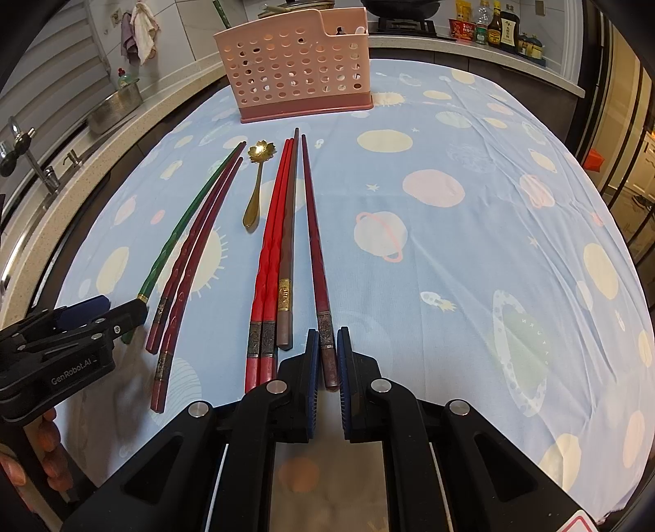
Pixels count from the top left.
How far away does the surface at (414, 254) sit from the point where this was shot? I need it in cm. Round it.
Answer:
About 15cm.
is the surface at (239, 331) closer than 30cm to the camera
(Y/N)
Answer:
Y.
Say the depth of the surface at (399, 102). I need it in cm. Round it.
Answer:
About 27cm.
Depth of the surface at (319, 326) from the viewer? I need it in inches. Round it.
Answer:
About 5in.
